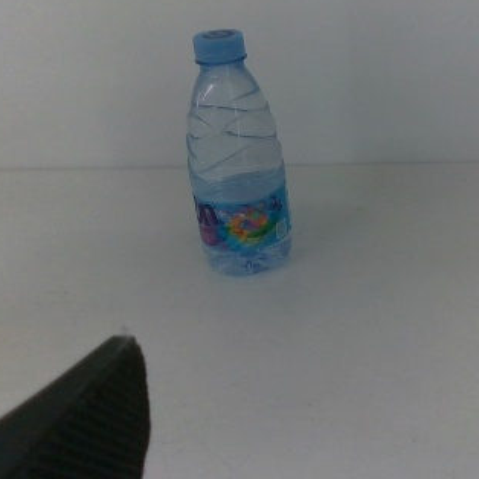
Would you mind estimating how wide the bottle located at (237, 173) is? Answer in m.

0.063 m

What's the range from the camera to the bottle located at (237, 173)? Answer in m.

0.451 m

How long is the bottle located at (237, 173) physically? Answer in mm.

165 mm

